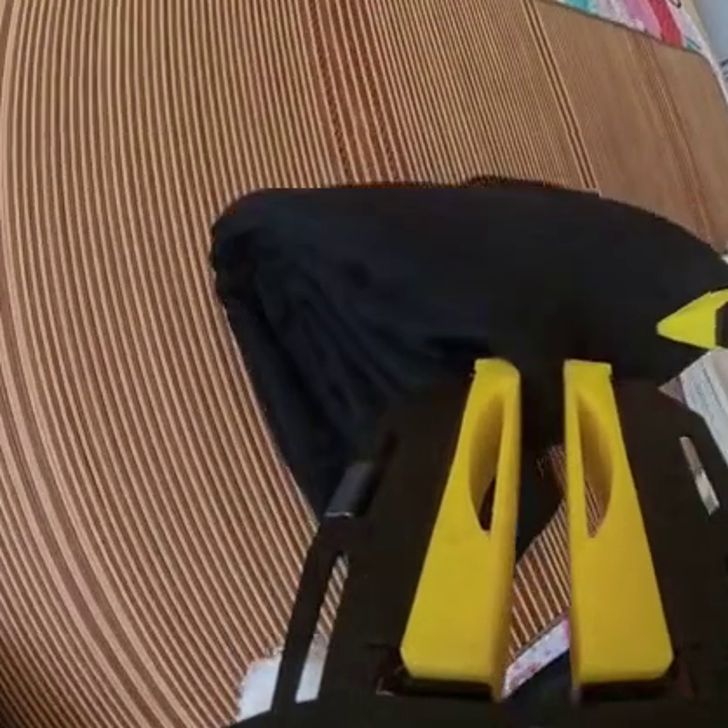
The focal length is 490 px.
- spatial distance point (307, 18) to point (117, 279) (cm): 31.1
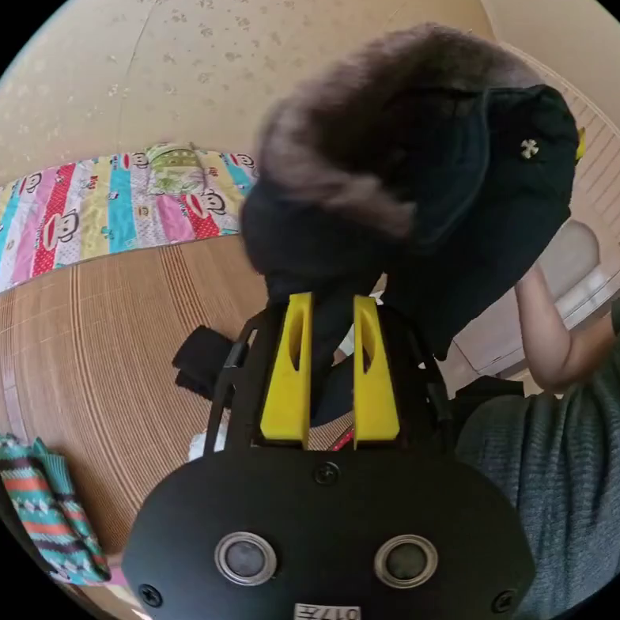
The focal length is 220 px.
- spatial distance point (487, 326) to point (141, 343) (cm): 277.6
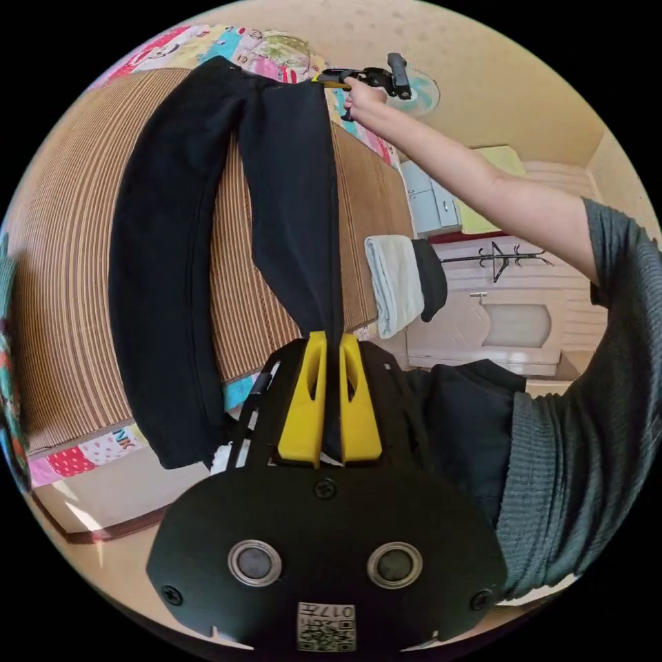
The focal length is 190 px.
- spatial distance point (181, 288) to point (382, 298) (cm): 55.7
